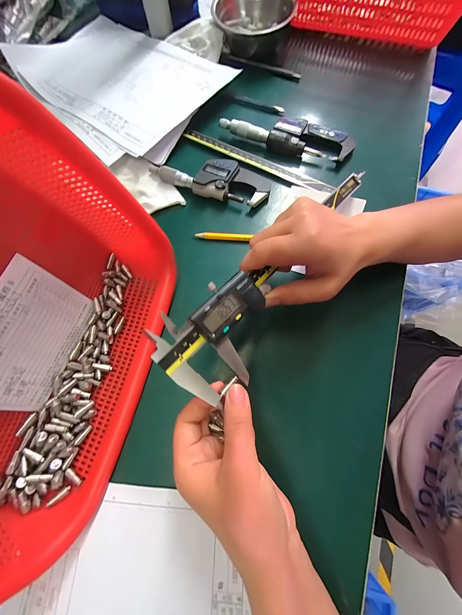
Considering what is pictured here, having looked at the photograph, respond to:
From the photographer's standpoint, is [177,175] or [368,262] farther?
[177,175]

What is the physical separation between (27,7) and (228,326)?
598 mm

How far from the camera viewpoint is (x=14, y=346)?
18.4 centimetres

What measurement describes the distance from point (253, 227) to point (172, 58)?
0.323 meters

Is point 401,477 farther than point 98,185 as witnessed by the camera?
Yes

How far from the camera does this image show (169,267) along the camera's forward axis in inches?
9.96

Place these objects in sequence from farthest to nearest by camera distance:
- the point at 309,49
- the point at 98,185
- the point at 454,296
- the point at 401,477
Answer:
the point at 454,296, the point at 309,49, the point at 401,477, the point at 98,185

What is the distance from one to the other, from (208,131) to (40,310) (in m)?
0.324

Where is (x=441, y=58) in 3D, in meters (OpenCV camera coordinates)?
(0.671, -0.796, 0.748)

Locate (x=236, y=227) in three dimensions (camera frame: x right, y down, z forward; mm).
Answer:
(7, -102, 298)

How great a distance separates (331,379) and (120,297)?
0.249 metres

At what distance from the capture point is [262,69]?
0.374 metres

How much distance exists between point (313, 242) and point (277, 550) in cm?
19.0

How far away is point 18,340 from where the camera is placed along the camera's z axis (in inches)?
7.34

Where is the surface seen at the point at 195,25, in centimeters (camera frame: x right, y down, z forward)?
(-5.6, -44.0, 36.6)

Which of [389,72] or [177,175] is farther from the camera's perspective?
[389,72]

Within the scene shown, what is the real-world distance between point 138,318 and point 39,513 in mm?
179

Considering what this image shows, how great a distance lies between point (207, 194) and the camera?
0.301 m

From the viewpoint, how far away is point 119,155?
1.047ft

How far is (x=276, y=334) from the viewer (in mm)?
278

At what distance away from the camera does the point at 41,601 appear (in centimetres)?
19.2

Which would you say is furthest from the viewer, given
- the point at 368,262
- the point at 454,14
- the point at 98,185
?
the point at 454,14

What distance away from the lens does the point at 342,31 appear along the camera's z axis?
39.2cm
